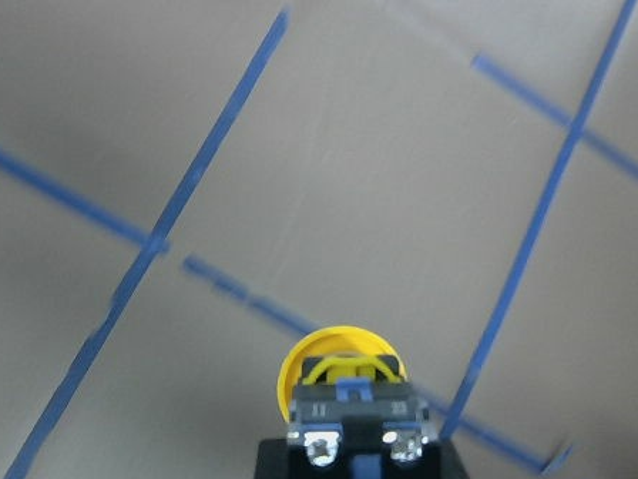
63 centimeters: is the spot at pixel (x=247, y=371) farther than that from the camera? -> No.
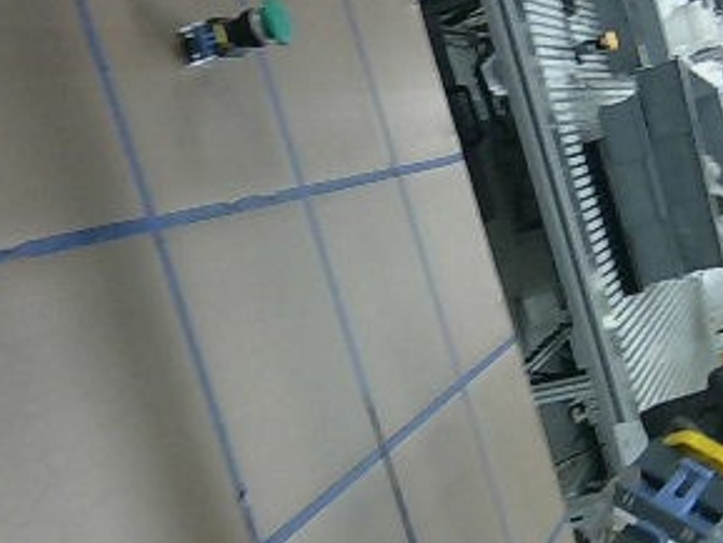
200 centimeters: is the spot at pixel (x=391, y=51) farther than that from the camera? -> No.
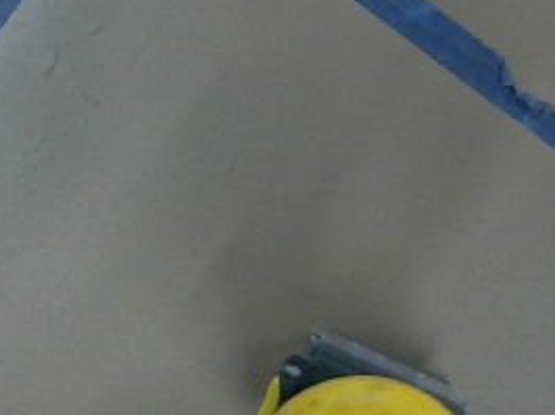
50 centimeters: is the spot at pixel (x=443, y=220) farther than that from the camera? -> No.
